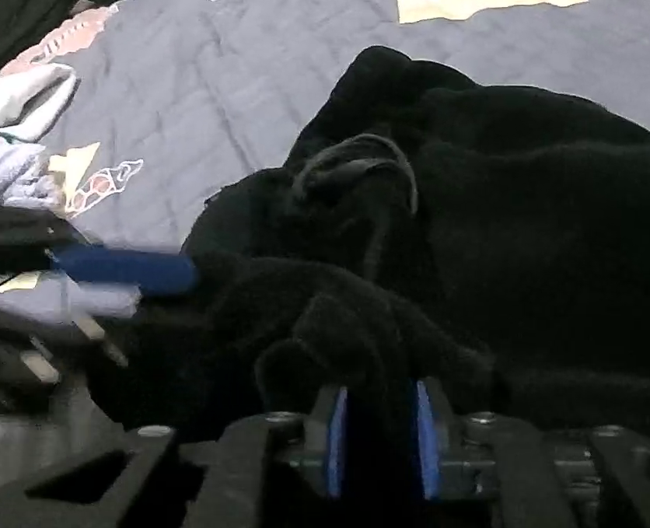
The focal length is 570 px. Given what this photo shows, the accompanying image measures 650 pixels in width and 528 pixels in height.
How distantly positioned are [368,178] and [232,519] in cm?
22.1

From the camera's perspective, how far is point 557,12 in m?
0.456

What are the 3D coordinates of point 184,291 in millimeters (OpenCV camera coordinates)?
(-50, 10, 201)

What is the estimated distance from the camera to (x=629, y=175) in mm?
230

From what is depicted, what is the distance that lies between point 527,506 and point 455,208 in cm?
20.7

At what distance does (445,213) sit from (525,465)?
192 millimetres

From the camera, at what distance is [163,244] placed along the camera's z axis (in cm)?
39.4

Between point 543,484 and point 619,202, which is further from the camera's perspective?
point 619,202

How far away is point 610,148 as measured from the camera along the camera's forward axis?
0.862 feet

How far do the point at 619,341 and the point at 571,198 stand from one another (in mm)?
74

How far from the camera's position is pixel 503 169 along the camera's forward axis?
267 millimetres

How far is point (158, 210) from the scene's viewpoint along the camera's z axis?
42.3 centimetres

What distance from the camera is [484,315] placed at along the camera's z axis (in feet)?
0.727

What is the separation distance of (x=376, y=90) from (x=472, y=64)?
12.1 cm

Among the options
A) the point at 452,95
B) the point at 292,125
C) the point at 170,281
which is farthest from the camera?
the point at 292,125

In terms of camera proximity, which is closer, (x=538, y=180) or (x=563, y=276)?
(x=563, y=276)

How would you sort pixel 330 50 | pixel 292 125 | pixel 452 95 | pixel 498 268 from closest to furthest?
1. pixel 498 268
2. pixel 452 95
3. pixel 292 125
4. pixel 330 50

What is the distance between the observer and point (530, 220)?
0.248 meters

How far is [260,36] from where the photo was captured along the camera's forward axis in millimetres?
584

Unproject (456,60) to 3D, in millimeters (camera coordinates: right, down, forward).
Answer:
(106, -168, 448)

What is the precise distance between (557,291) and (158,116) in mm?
435

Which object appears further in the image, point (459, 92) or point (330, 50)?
point (330, 50)

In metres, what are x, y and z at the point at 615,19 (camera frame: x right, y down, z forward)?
(0.248, -0.214, 0.424)
